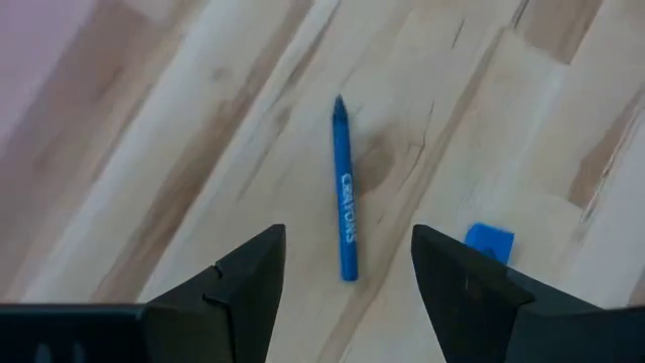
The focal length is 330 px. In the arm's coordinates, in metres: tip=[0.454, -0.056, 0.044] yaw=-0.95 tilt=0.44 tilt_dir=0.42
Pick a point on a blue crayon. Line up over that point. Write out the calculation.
Blue crayon: pixel (344, 192)
Going straight down, the gripper lands at: (336, 232)
Error right in the picture: about 0.003 m
Error up in the picture: about 0.020 m
Picture right, in the arm's axes = (cos(yaw), sin(yaw)) = (cos(-0.95), sin(-0.95)) = (0.582, -0.813)
Picture up, in the arm's axes = (-sin(yaw), cos(yaw)) = (0.813, 0.582)
Move = error right * picture right + error up * picture up = 0.003 * (0.582, -0.813) + 0.020 * (0.813, 0.582) = (0.018, 0.009) m
Goal = tip + move = (0.454, -0.056) + (0.018, 0.009) = (0.472, -0.047) m
Distance to move = sqrt(0.018^2 + 0.009^2) = 0.02012 m
Already lined up (within 0.02 m)? 0.02012 >= 0.02, so no
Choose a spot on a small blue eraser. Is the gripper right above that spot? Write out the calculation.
Small blue eraser: pixel (488, 242)
Going straight down, the gripper lands at: (336, 232)
Error right in the picture: about 0.077 m
Error up in the picture: about -0.006 m
Picture right, in the arm's axes = (cos(yaw), sin(yaw)) = (cos(-0.95), sin(-0.95)) = (0.582, -0.813)
Picture up, in the arm's axes = (-sin(yaw), cos(yaw)) = (0.813, 0.582)
Move = error right * picture right + error up * picture up = 0.077 * (0.582, -0.813) + (-0.006) * (0.813, 0.582) = (0.040, -0.066) m
Goal = tip + move = (0.454, -0.056) + (0.040, -0.066) = (0.494, -0.122) m
Distance to move = sqrt(0.040^2 + (-0.066)^2) = 0.077 m
Lined up (within 0.02 m)? 0.077 >= 0.02, so no
